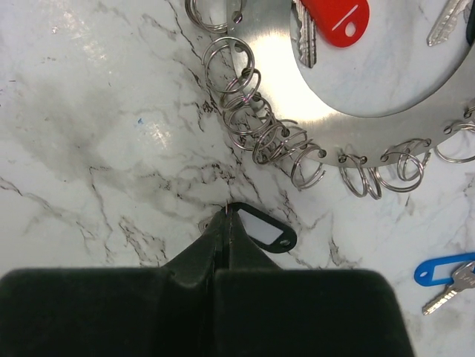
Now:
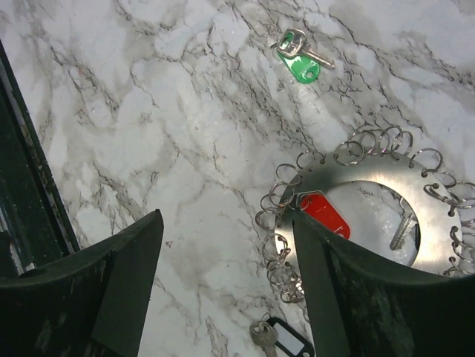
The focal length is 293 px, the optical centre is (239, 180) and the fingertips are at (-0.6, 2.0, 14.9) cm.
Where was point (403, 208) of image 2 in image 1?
out of view
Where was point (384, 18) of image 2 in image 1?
out of view
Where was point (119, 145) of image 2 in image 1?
out of view
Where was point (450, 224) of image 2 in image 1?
out of view
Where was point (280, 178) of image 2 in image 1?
out of view
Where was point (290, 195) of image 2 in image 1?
out of view
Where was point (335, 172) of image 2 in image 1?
out of view
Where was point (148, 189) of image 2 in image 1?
out of view
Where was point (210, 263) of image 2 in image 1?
[101, 123]
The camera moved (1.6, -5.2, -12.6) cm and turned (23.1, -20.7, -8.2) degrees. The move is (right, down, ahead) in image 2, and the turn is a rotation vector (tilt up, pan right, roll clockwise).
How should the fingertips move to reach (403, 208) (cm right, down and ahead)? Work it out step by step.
Match in image 1: out of view, so can't triangulate
Estimated depth ≈ 22.8 cm
Right of the camera = (x - centre x) * depth / focal length = (403 - 239) * 22.8 / 293 = 12.8 cm
Down from the camera = (y - centre y) * depth / focal length = (208 - 180) * 22.8 / 293 = 2.2 cm
Offset = (right, down, depth) - fingertips = (12.8, 2.2, 22.8) - (-0.6, 2.0, 14.9) = (13.4, 0.2, 7.9) cm
If I closed now, would that point be between the fingertips? no
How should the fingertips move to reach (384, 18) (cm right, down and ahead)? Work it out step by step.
Match in image 1: out of view, so can't triangulate
Estimated depth ≈ 23.2 cm
Right of the camera ≈ 11.6 cm
Down from the camera ≈ -13.0 cm
Offset = (right, down, depth) - fingertips = (11.6, -13.0, 23.2) - (-0.6, 2.0, 14.9) = (12.2, -15.0, 8.3) cm
If I closed now, would that point be between the fingertips? no
